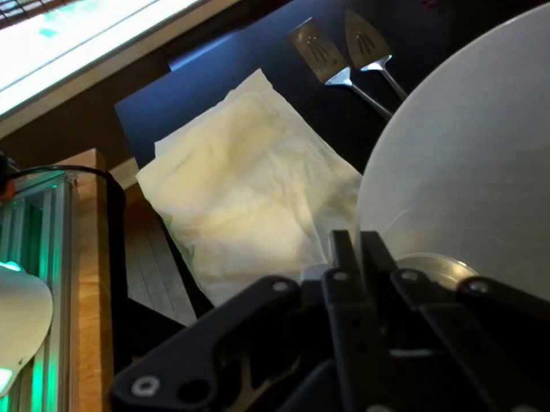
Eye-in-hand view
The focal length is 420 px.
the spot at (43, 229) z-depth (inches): 25.6
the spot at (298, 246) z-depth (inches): 20.2
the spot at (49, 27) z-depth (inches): 49.2
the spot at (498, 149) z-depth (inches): 9.0
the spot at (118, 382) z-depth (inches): 3.3
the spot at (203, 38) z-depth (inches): 52.5
